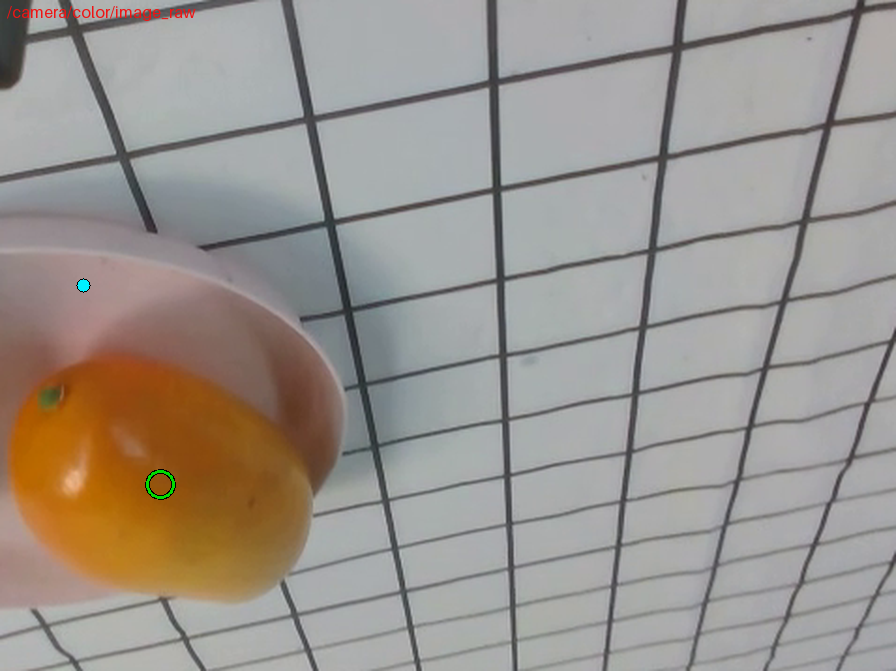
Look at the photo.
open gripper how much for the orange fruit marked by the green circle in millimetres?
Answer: Roughly 63 millimetres.
